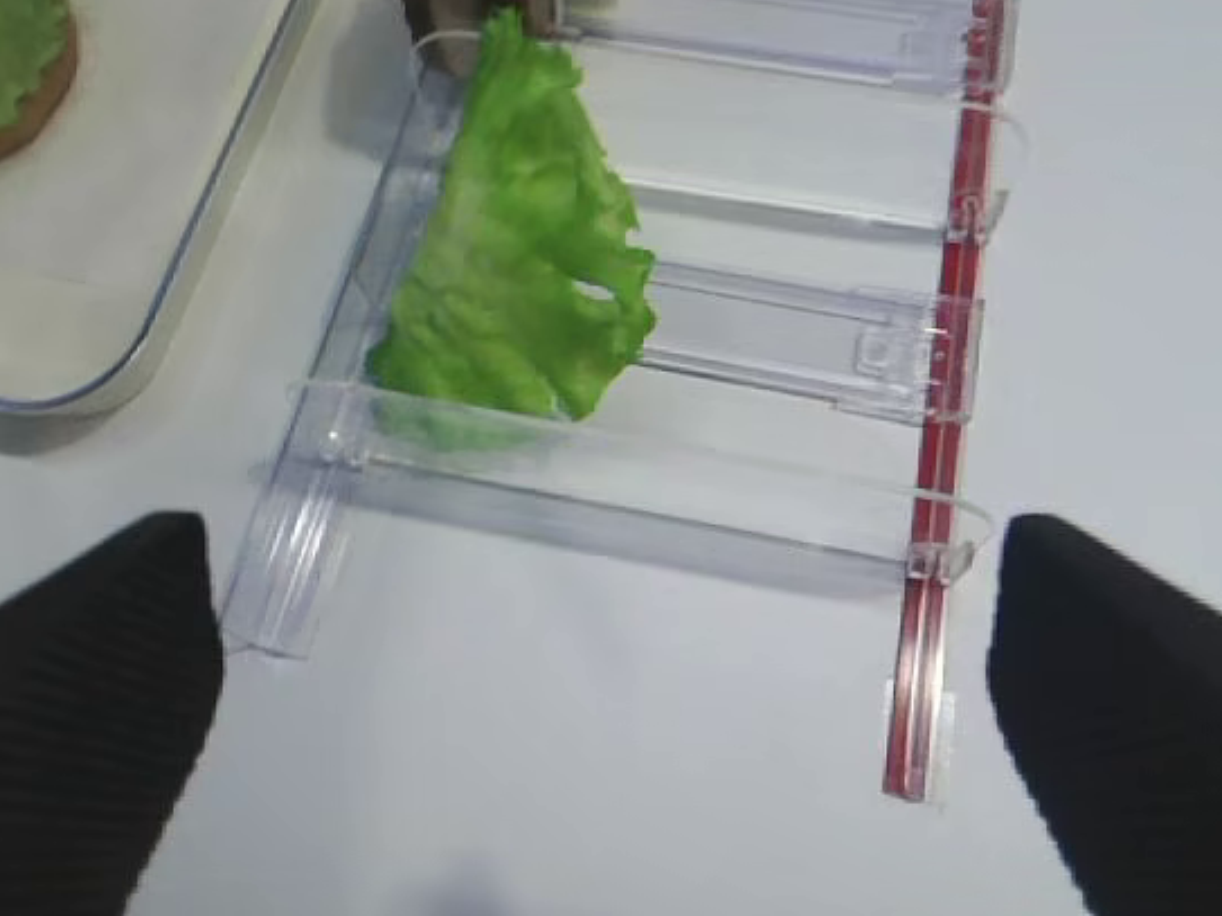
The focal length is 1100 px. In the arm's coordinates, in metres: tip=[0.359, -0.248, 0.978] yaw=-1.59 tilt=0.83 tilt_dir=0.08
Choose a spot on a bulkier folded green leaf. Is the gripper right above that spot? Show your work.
Bulkier folded green leaf: pixel (520, 250)
Where the gripper would land: (681, 774)
Gap right in the picture ≈ -0.033 m
Gap up in the picture ≈ 0.113 m
Picture right, in the arm's axes = (cos(yaw), sin(yaw)) = (cos(-1.59), sin(-1.59)) = (-0.019, -1.000)
Picture up, in the arm's axes = (-sin(yaw), cos(yaw)) = (1.000, -0.019)
Move = gap right × picture right + gap up × picture up = -0.033 × (-0.019, -1.000) + 0.113 × (1.000, -0.019) = (0.114, 0.031) m
Target = tip + move = (0.359, -0.248) + (0.114, 0.031) = (0.473, -0.217) m
Distance to move = √(0.114² + 0.031²) = 0.118 m
Lined up (within 0.02 m)? 0.118 ≥ 0.02, so no
